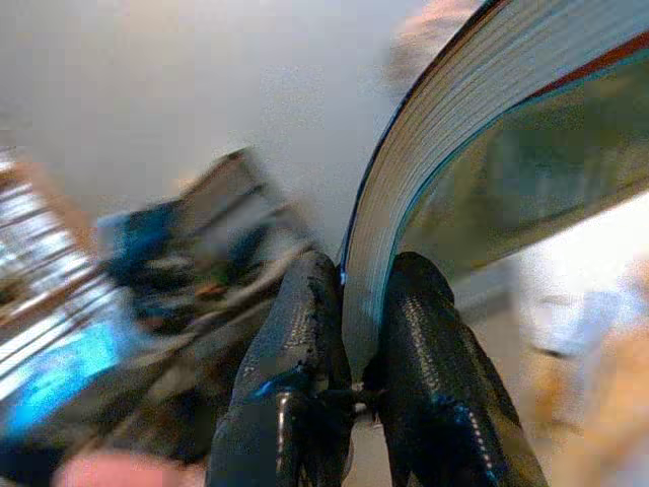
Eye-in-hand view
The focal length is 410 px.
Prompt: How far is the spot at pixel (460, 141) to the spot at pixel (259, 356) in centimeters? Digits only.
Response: 4.6

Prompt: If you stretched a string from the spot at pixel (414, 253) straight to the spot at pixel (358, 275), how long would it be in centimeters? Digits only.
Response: 1.5

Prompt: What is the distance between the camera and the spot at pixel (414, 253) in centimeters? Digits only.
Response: 8.1

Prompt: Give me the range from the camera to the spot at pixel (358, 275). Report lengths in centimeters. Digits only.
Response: 7.4

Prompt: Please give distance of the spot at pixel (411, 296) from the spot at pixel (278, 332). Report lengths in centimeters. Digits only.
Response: 2.4

